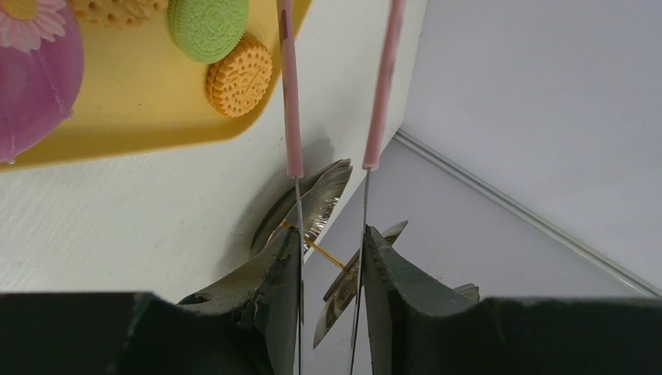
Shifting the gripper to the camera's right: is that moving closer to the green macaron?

No.

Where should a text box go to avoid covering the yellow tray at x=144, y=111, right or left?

Right.

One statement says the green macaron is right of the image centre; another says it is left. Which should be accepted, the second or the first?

The second.

